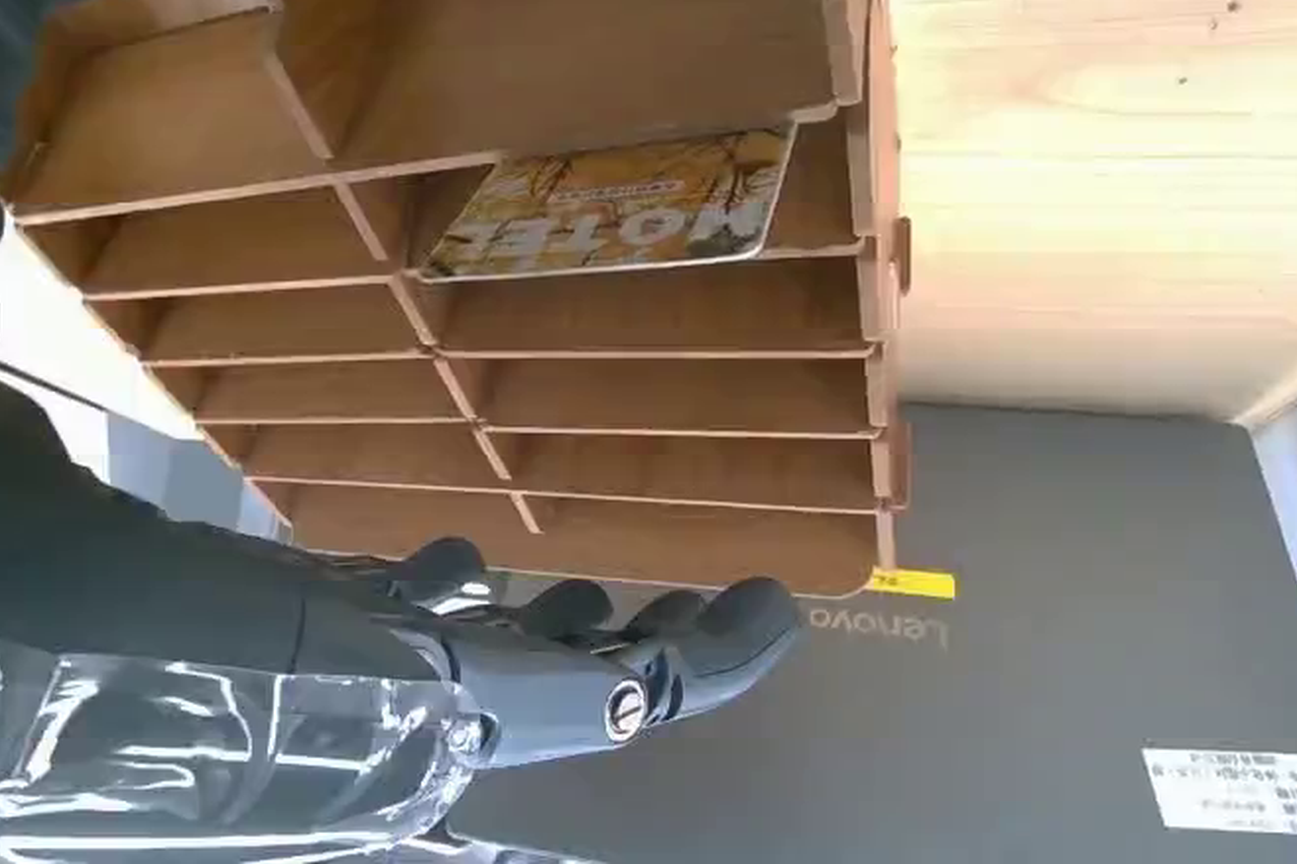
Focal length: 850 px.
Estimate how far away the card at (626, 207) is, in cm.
12.9
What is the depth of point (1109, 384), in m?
0.382
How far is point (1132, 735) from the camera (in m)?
0.329
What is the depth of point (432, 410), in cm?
21.4
